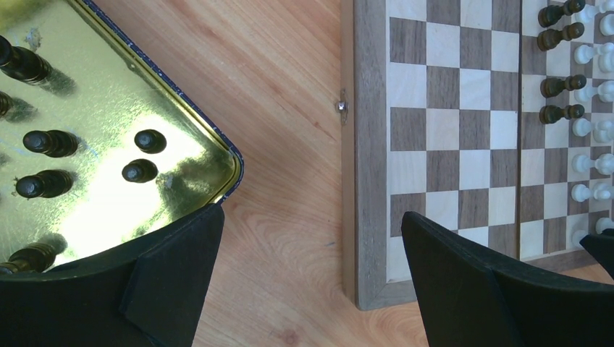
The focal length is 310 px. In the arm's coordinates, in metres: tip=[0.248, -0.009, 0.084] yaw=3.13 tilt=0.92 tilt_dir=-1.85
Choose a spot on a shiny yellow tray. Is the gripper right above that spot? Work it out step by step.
Shiny yellow tray: pixel (118, 99)
Going straight down, the gripper lands at: (276, 202)
Offset right in the image ≈ -0.100 m
Offset up in the image ≈ 0.063 m
Image right, in the arm's axes = (cos(yaw), sin(yaw)) = (cos(3.13), sin(3.13)) = (-1.000, 0.012)
Image up, in the arm's axes = (-sin(yaw), cos(yaw)) = (-0.012, -1.000)
Move = offset right × image right + offset up × image up = -0.100 × (-1.000, 0.012) + 0.063 × (-0.012, -1.000) = (0.099, -0.064) m
Goal = tip + move = (0.248, -0.009) + (0.099, -0.064) = (0.347, -0.073) m
Length of the move = √(0.099² + (-0.064)²) = 0.118 m
Lined up (within 0.02 m)? 0.118 ≥ 0.02, so no
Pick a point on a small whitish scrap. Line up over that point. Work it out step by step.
Small whitish scrap: pixel (32, 37)
Going straight down, the gripper lands at: (276, 202)
Offset right in the image ≈ -0.140 m
Offset up in the image ≈ 0.091 m
Image right, in the arm's axes = (cos(yaw), sin(yaw)) = (cos(3.13), sin(3.13)) = (-1.000, 0.012)
Image up, in the arm's axes = (-sin(yaw), cos(yaw)) = (-0.012, -1.000)
Move = offset right × image right + offset up × image up = -0.140 × (-1.000, 0.012) + 0.091 × (-0.012, -1.000) = (0.139, -0.093) m
Goal = tip + move = (0.248, -0.009) + (0.139, -0.093) = (0.387, -0.102) m
Length of the move = √(0.139² + (-0.093)²) = 0.167 m
Already lined up (within 0.02 m)? 0.167 ≥ 0.02, so no
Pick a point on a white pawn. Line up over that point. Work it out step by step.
White pawn: pixel (585, 52)
Going straight down, the gripper lands at: (276, 202)
Offset right in the image ≈ 0.255 m
Offset up in the image ≈ 0.130 m
Image right, in the arm's axes = (cos(yaw), sin(yaw)) = (cos(3.13), sin(3.13)) = (-1.000, 0.012)
Image up, in the arm's axes = (-sin(yaw), cos(yaw)) = (-0.012, -1.000)
Move = offset right × image right + offset up × image up = 0.255 × (-1.000, 0.012) + 0.130 × (-0.012, -1.000) = (-0.257, -0.127) m
Goal = tip + move = (0.248, -0.009) + (-0.257, -0.127) = (-0.009, -0.136) m
Length of the move = √((-0.257)² + (-0.127)²) = 0.287 m
Already lined up (within 0.02 m)? 0.287 ≥ 0.02, so no
